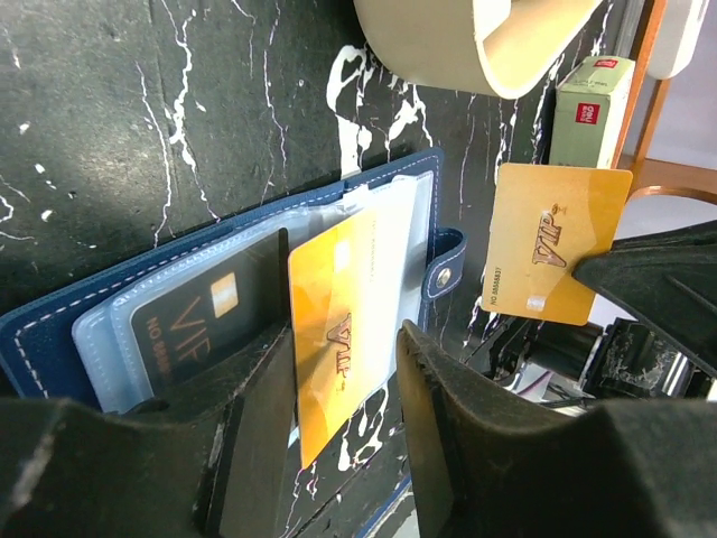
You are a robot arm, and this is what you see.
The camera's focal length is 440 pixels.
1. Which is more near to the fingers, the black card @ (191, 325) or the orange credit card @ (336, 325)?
orange credit card
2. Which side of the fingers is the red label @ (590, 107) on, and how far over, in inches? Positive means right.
5.9
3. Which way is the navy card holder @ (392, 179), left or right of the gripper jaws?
right
